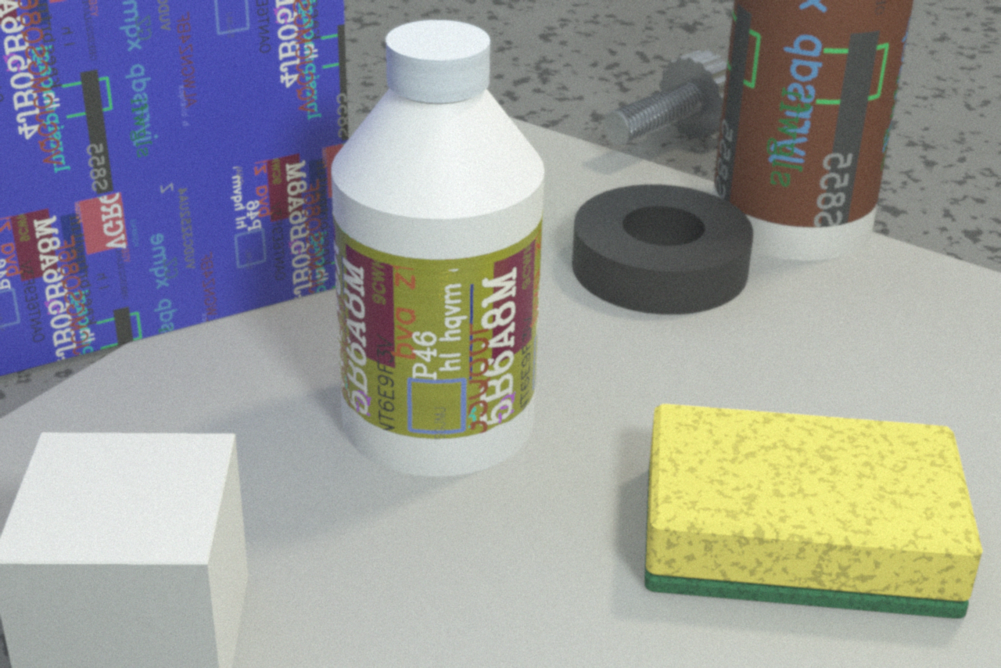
The depth of the bolt near 676,102 is sixty-seven centimetres.
The depth of the spot at 80,113 is forty-nine centimetres.
The depth of the bottle near 437,263 is forty-four centimetres.
